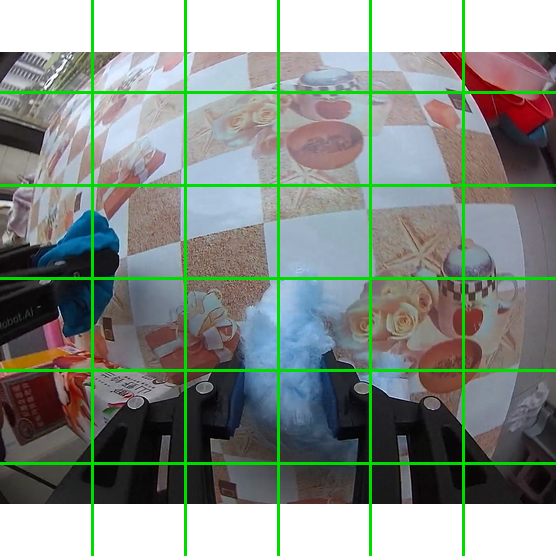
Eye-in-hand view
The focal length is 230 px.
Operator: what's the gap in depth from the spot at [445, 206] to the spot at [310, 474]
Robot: 0.024m
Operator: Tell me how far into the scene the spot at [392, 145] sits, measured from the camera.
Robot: 0.108m
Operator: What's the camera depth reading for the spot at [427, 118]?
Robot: 0.100m
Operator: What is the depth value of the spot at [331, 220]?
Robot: 0.120m
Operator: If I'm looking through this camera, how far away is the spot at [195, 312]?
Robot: 0.142m
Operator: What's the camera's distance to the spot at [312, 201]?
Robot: 0.122m
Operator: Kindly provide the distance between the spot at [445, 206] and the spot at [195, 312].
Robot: 0.165m
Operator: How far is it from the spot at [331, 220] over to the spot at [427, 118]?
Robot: 0.101m
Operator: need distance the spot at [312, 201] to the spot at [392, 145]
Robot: 0.061m
